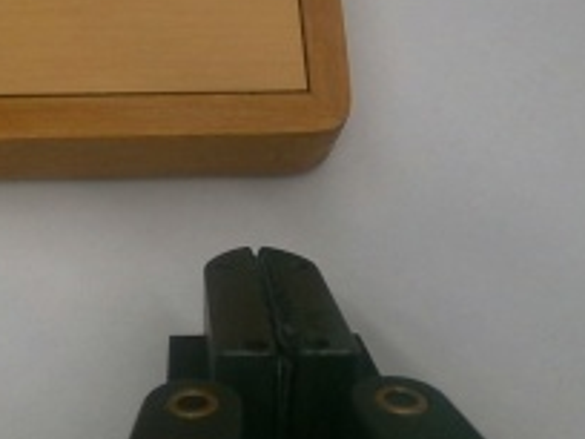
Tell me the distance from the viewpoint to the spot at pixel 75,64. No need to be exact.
Its depth is about 4in.

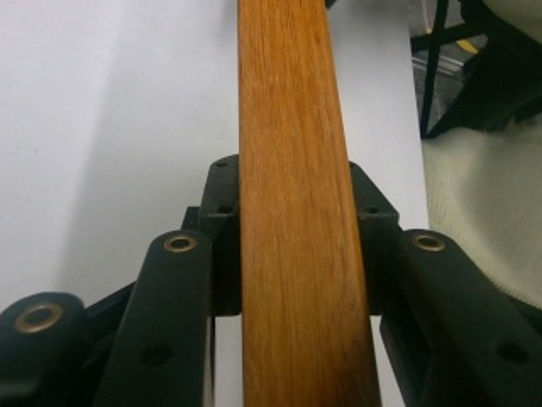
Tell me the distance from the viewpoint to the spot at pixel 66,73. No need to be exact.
Its depth is about 9in.

